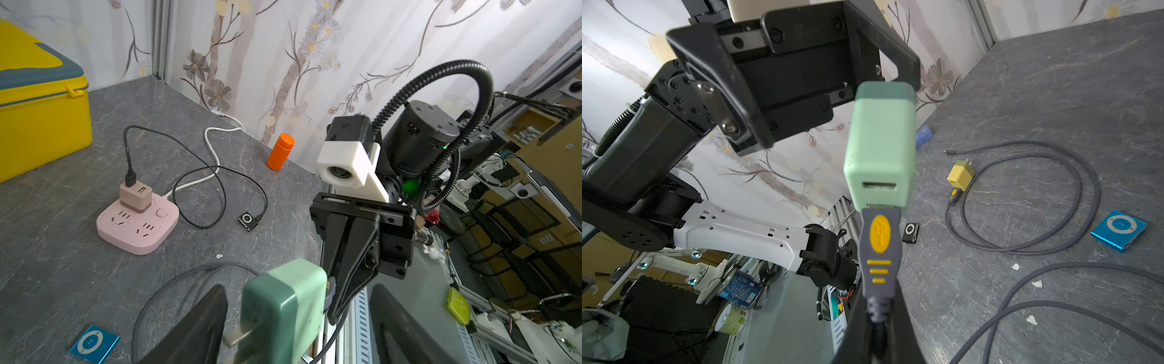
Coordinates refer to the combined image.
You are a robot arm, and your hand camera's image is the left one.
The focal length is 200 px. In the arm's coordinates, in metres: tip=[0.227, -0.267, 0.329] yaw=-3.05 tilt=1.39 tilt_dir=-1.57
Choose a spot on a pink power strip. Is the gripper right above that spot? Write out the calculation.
Pink power strip: pixel (136, 223)
Where the gripper would land: (295, 295)
Offset right in the picture ≈ -0.168 m
Offset up in the picture ≈ 0.188 m
Picture right, in the arm's axes = (cos(yaw), sin(yaw)) = (cos(-3.05), sin(-3.05)) = (-0.996, -0.091)
Picture up, in the arm's axes = (-sin(yaw), cos(yaw)) = (0.091, -0.996)
Move = offset right × picture right + offset up × picture up = -0.168 × (-0.996, -0.091) + 0.188 × (0.091, -0.996) = (0.184, -0.172) m
Target = tip + move = (0.227, -0.267) + (0.184, -0.172) = (0.411, -0.439) m
Length of the move = √(0.184² + (-0.172)²) = 0.252 m
Lined up (within 0.02 m)? 0.252 ≥ 0.02, so no
